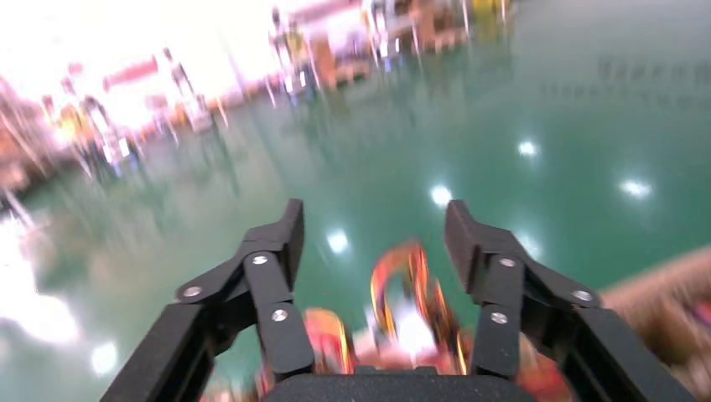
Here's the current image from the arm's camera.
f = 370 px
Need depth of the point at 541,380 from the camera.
13.7 in
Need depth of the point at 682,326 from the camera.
16.9 in
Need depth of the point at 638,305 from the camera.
18.3 in
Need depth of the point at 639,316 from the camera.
18.1 in
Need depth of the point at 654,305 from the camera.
18.1 in
